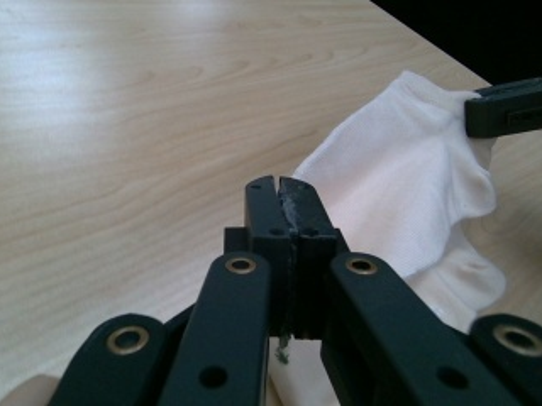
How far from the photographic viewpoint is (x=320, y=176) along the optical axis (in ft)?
0.60

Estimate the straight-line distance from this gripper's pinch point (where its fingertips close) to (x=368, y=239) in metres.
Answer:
0.08

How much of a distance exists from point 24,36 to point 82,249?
0.18 meters

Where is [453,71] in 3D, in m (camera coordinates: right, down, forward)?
(0.228, -0.165, 0.481)

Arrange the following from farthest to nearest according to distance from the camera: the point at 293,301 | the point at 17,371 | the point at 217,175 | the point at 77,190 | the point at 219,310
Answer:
1. the point at 217,175
2. the point at 77,190
3. the point at 17,371
4. the point at 293,301
5. the point at 219,310

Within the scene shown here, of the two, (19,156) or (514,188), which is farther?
(514,188)

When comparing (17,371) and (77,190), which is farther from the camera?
(77,190)

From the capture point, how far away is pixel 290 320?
8.7 centimetres

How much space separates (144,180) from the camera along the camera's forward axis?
0.20 meters

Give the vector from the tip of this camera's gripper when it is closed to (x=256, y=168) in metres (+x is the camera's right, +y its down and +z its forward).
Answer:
(-0.010, -0.030, 0.124)

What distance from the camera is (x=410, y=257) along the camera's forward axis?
176mm

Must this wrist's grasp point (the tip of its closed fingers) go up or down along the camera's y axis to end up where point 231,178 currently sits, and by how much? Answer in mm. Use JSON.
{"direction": "up", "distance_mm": 22}

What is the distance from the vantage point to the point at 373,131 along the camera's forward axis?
19.3cm

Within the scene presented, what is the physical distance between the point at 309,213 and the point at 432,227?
0.361 feet

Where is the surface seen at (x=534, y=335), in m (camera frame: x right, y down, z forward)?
(0.041, 0.021, 0.061)

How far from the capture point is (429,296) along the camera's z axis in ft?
0.69

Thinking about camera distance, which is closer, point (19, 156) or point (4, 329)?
point (4, 329)

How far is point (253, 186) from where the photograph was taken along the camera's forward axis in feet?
0.38

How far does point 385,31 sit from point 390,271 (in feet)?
1.66

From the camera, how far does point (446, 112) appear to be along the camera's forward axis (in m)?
0.21

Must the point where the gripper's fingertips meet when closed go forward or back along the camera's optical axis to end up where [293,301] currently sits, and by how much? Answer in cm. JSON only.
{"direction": "back", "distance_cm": 2.7}

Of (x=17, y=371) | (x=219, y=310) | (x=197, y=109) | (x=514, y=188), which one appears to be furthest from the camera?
(x=514, y=188)

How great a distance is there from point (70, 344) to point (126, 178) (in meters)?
0.09

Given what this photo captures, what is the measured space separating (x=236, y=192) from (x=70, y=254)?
0.10 meters

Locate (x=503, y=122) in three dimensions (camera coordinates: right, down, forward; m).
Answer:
(0.130, -0.045, 0.216)

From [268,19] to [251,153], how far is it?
0.747ft

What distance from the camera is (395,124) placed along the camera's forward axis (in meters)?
0.20
